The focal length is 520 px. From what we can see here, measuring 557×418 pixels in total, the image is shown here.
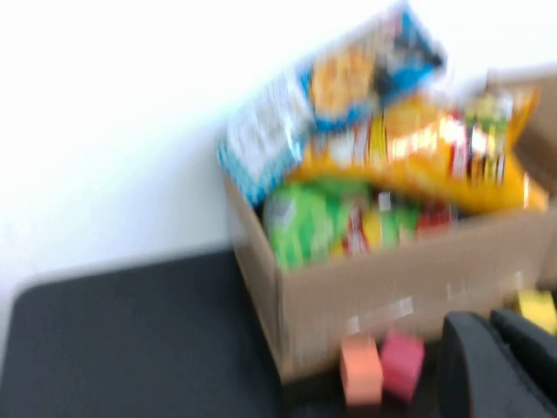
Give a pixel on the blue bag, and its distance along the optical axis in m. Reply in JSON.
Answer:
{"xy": [348, 87], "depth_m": 0.505}

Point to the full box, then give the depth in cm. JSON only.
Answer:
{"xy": [383, 279], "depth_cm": 49.6}

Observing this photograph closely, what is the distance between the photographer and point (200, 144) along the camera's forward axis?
61.8cm

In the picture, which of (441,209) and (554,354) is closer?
(554,354)

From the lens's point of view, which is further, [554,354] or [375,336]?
[375,336]

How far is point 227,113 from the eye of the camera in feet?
1.98

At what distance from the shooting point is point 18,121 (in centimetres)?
54.8

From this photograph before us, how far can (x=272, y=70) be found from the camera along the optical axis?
0.59 meters

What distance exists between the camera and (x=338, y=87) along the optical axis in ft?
1.68

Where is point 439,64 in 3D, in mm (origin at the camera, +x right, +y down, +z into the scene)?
(145, -134, 467)

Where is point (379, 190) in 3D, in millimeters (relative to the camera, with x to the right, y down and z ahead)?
(110, -27, 555)

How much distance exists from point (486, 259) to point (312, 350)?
0.20 metres

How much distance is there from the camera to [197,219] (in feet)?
2.24

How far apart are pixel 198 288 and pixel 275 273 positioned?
0.733ft

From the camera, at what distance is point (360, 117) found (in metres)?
0.50

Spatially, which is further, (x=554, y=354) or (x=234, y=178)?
(x=234, y=178)

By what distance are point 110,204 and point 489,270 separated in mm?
432

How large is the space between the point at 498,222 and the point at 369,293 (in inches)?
5.46

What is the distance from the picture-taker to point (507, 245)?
52.1cm
